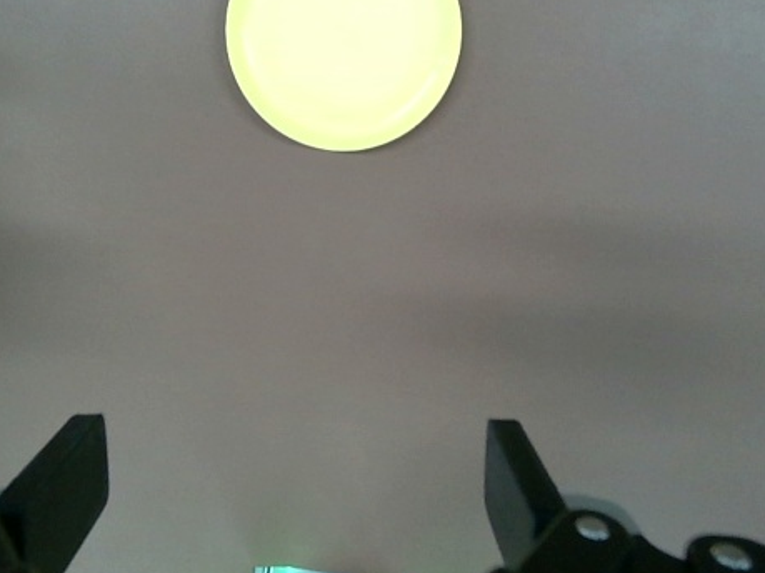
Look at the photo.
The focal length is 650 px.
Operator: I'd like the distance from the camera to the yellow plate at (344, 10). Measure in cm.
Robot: It's 51.3 cm away.
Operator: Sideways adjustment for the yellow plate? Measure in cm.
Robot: I'd say 1.3 cm right.
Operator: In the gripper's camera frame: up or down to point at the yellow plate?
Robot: It has to go up to point at the yellow plate.
